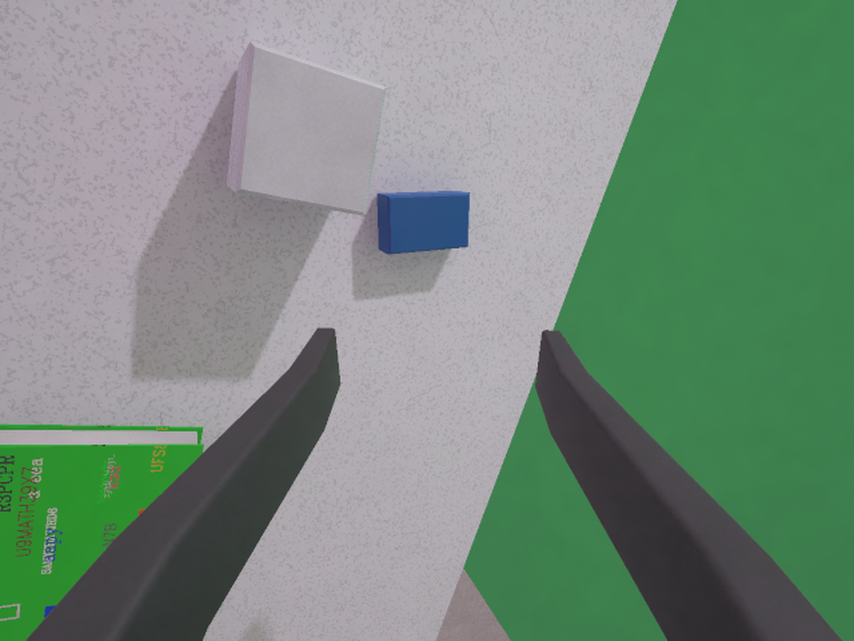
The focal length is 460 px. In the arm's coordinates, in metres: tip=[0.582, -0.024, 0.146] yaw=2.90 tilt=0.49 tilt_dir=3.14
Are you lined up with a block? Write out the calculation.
Block: pixel (422, 221)
Where the gripper would land: (364, 297)
Gap right in the image ≈ 0.022 m
Gap up in the image ≈ 0.032 m
Image right, in the arm's axes = (cos(yaw), sin(yaw)) = (cos(2.90), sin(2.90)) = (-0.971, 0.239)
Image up, in the arm's axes = (-sin(yaw), cos(yaw)) = (-0.239, -0.971)
Move = gap right × image right + gap up × image up = 0.022 × (-0.971, 0.239) + 0.032 × (-0.239, -0.971) = (-0.029, -0.026) m
New position = tip + move = (0.582, -0.024) + (-0.029, -0.026) = (0.553, -0.050) m
Length of the move = √((-0.029)² + (-0.026)²) = 0.039 m
Lined up (within 0.02 m)? 0.039 ≥ 0.02, so no
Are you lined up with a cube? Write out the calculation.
Cube: pixel (303, 131)
Where the gripper would land: (364, 297)
Gap right in the image ≈ -0.027 m
Gap up in the image ≈ 0.064 m
Image right, in the arm's axes = (cos(yaw), sin(yaw)) = (cos(2.90), sin(2.90)) = (-0.971, 0.239)
Image up, in the arm's axes = (-sin(yaw), cos(yaw)) = (-0.239, -0.971)
Move = gap right × image right + gap up × image up = -0.027 × (-0.971, 0.239) + 0.064 × (-0.239, -0.971) = (0.011, -0.069) m
New position = tip + move = (0.582, -0.024) + (0.011, -0.069) = (0.593, -0.093) m
Length of the move = √(0.011² + (-0.069)²) = 0.070 m
Lined up (within 0.02 m)? 0.070 ≥ 0.02, so no
